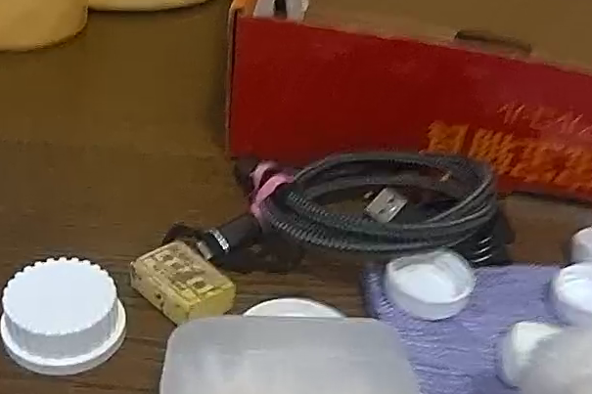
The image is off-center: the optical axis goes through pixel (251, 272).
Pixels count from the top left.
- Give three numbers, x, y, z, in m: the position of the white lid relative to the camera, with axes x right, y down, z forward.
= (-0.056, 0.014, 0.221)
